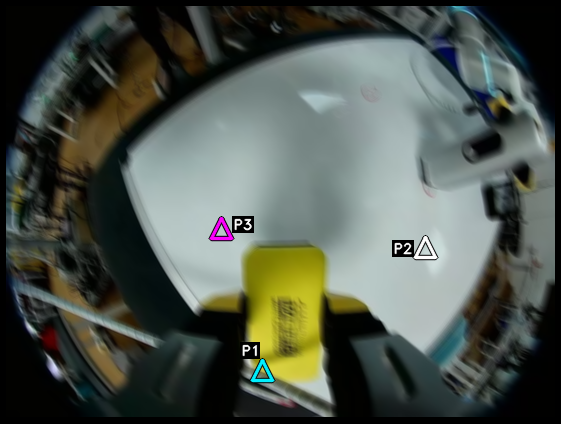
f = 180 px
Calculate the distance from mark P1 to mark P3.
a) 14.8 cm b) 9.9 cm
a
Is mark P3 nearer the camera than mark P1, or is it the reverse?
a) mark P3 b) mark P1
b
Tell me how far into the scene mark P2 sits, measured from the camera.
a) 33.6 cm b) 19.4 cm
b
